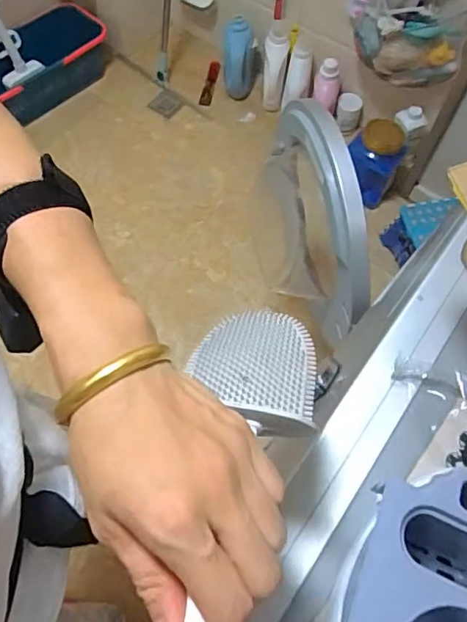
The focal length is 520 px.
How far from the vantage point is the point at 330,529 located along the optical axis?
1.338 feet

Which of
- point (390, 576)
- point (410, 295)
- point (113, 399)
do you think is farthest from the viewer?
point (410, 295)

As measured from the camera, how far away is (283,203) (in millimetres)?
1531

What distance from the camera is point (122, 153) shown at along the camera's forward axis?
1684mm

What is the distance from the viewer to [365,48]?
136.4 centimetres

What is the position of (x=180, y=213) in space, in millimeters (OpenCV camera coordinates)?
(-165, -323, 1625)

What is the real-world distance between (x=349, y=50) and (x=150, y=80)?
2.357 ft

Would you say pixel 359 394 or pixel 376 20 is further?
pixel 376 20

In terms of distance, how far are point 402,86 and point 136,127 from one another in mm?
877

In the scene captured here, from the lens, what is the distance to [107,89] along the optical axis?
177.2 centimetres

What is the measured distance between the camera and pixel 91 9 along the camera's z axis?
5.483ft

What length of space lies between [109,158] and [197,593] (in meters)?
1.63

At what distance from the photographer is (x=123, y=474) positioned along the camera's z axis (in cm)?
24.0

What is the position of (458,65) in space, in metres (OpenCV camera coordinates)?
(0.611, -0.670, 1.305)

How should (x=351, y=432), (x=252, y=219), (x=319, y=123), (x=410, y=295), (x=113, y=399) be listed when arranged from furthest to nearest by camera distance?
(x=252, y=219), (x=319, y=123), (x=410, y=295), (x=351, y=432), (x=113, y=399)

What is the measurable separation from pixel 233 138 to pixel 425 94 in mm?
632

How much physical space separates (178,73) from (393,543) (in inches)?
72.55

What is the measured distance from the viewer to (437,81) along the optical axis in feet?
4.53

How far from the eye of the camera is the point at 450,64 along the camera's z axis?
51.26 inches

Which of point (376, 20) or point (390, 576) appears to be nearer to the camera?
point (390, 576)

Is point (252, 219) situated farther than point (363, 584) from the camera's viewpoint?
Yes

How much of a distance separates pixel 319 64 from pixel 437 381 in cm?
144.1

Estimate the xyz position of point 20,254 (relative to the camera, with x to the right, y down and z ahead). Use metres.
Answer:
(-0.109, -0.032, 0.272)
